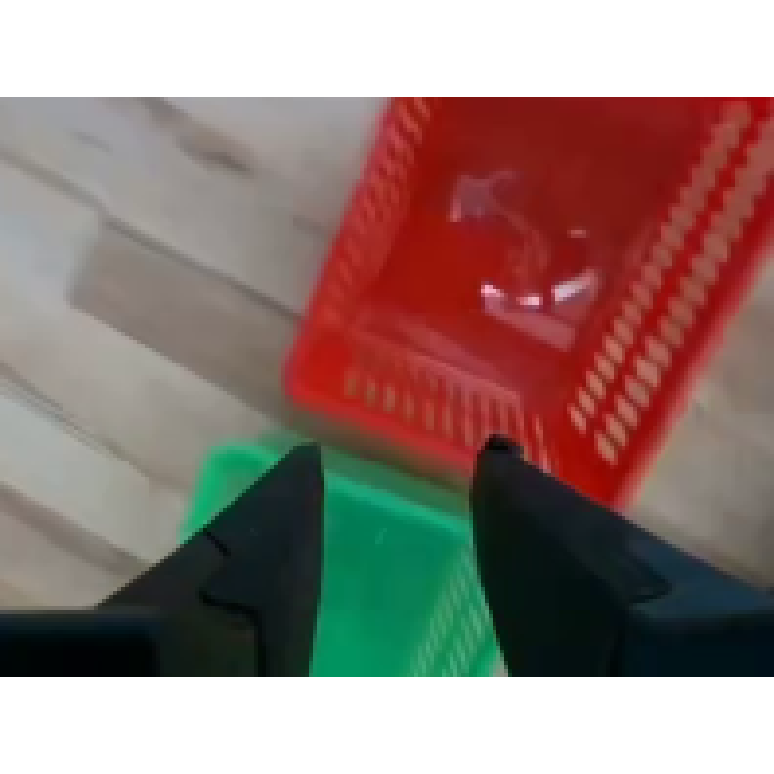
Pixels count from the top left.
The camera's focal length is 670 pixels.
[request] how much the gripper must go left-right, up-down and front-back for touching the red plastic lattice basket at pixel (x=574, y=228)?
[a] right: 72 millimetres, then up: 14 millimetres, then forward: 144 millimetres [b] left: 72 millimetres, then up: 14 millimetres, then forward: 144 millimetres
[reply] [a] right: 72 millimetres, then up: 14 millimetres, then forward: 144 millimetres
